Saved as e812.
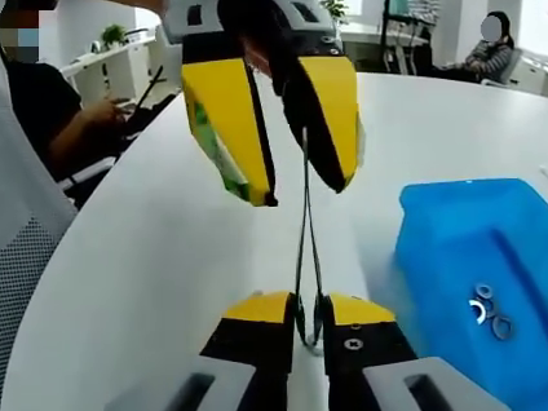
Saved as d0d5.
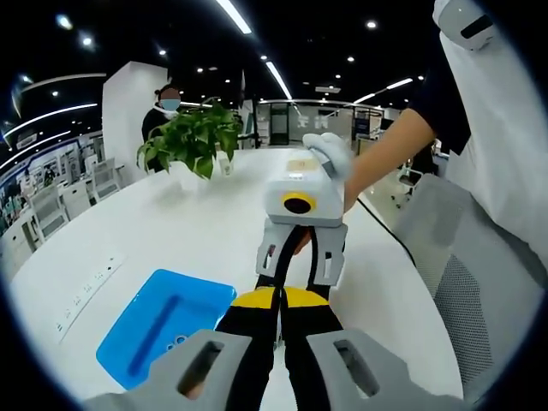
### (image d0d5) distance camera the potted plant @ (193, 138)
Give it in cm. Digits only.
49.5

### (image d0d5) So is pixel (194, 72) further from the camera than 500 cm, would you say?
No.

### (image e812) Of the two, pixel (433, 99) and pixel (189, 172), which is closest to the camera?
pixel (189, 172)

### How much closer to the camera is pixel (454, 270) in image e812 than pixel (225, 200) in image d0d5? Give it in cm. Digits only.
38.5

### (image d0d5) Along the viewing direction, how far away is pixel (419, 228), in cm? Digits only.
29.1

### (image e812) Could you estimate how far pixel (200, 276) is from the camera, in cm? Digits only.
18.0

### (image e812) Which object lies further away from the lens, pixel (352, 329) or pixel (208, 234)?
pixel (208, 234)

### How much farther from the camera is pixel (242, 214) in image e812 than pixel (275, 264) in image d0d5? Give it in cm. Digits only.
5.0

